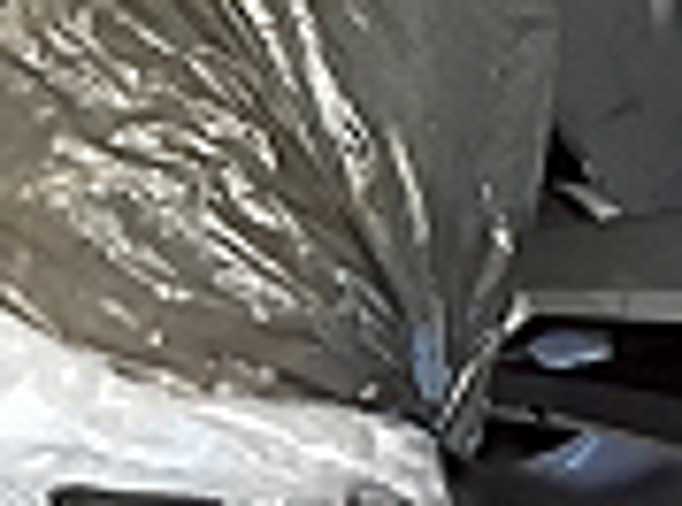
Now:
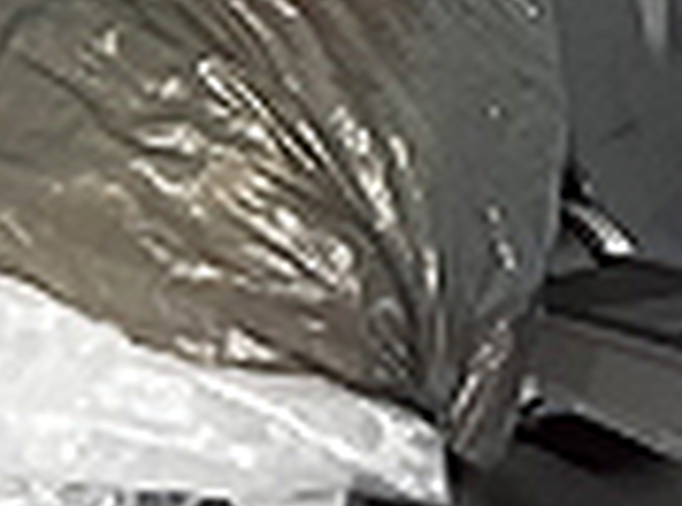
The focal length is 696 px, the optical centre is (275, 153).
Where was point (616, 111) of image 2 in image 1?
[618, 87]
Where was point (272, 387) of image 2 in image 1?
[264, 409]
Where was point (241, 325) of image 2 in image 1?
[230, 350]
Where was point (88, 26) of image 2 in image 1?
[58, 1]
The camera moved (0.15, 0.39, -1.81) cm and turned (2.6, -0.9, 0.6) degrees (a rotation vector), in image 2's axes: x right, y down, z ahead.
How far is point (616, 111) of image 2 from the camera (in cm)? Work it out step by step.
Same point in image 1: (618, 87)
Lens distortion: small
With the camera's turn undone = (618, 87) rotated by (-2.6, 0.9, -0.6) degrees = (630, 115)
Disparity in x = 630 - 616 = 14 px
Pixels from centre = 630 - 275 = 355 px
Depth = (focal length * move right - pixels from centre * move ahead) / disparity = (696 * 0.15 - 355 * (-1.81)) / 14 = (104.4 - (-642.55)) / 14 = 746.95 / 14 = 53.4 cm
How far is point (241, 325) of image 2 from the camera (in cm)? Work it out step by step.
Same point in image 1: (230, 350)
Lens distortion: small
With the camera's turn undone = (230, 350) rotated by (-2.6, 0.9, -0.6) degrees = (243, 385)
Disparity in y = 385 - 325 = 60 px
Pixels from centre = 385 - 153 = 232 px
Depth = (focal length * move down - pixels from centre * move ahead) / disparity = (696 * 0.39 - 232 * (-1.81)) / 60 = (271.44 - (-419.92)) / 60 = 691.36 / 60 = 11.5 cm
